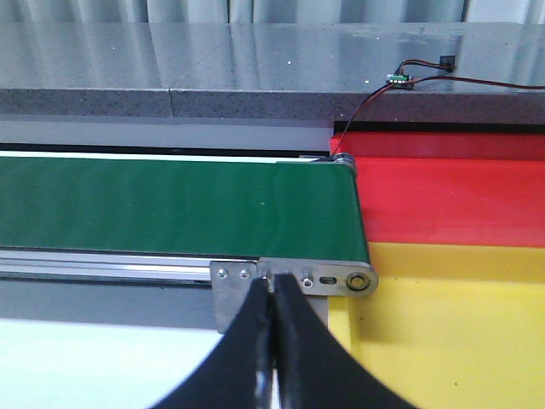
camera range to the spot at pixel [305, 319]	8.8 centimetres.
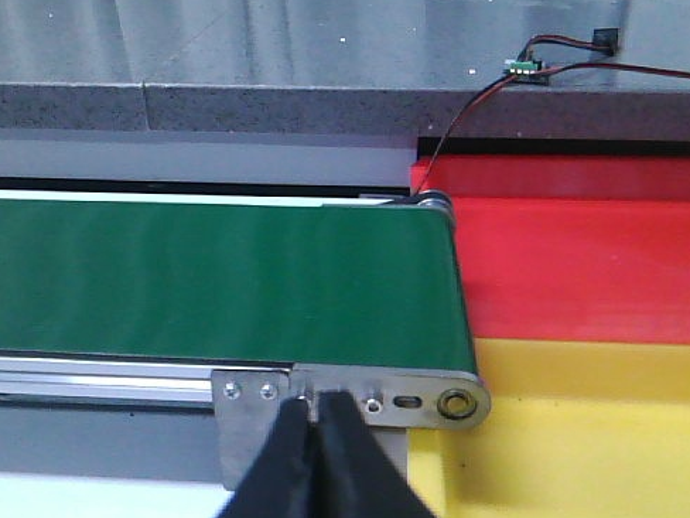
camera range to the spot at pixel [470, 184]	58.0 centimetres.
